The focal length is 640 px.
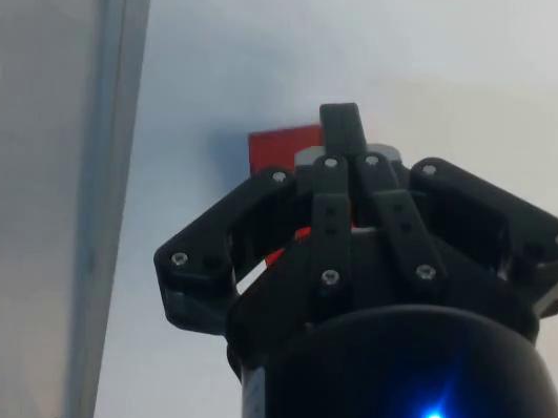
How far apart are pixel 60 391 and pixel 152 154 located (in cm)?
23.2

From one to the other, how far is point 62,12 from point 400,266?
20.3cm

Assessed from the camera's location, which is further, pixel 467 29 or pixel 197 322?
pixel 467 29

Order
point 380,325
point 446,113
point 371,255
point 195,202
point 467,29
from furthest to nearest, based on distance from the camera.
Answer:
point 195,202 → point 446,113 → point 467,29 → point 371,255 → point 380,325

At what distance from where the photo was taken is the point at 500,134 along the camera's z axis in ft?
1.072

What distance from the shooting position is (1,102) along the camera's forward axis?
0.988ft

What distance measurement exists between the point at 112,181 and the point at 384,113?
14.3cm

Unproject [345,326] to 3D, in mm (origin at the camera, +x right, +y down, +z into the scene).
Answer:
(12, 22, 120)

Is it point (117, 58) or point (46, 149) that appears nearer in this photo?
point (117, 58)

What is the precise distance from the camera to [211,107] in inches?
12.08

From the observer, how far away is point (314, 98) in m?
0.306

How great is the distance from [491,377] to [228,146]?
0.755 ft

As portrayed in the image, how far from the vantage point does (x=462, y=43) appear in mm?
292

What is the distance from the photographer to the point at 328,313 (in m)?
0.136

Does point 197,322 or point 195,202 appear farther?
point 195,202

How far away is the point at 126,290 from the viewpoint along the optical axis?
1.267ft

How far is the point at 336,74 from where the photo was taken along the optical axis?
29.8 cm

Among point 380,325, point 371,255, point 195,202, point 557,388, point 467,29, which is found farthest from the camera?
point 557,388

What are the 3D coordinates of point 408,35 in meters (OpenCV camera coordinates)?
(0.057, -0.077, 0.288)

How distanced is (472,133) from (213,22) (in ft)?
0.459

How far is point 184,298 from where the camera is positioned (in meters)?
0.163

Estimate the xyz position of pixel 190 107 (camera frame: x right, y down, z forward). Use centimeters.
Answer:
(-4.2, -4.9, 30.6)
